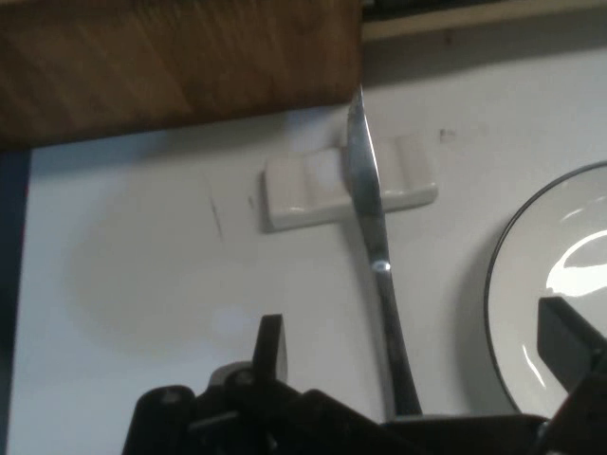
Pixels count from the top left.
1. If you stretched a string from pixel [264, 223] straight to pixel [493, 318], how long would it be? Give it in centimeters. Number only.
14.5
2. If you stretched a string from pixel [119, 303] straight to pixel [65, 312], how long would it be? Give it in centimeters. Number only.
3.3
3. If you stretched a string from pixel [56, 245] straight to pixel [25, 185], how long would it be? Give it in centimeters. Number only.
5.2
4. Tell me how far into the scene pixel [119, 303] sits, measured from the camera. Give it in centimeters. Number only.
34.9
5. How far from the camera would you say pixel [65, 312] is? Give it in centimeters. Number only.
35.0
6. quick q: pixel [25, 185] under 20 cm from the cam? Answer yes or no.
no
